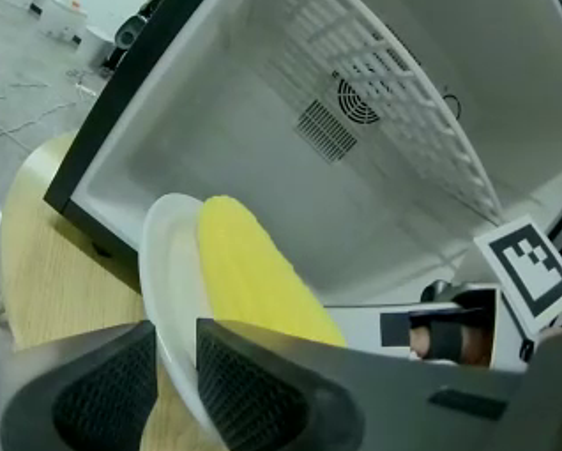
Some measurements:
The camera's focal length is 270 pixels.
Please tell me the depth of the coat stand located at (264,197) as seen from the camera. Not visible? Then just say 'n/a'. n/a
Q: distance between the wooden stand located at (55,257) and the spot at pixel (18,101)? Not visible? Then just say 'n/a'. 1795 mm.
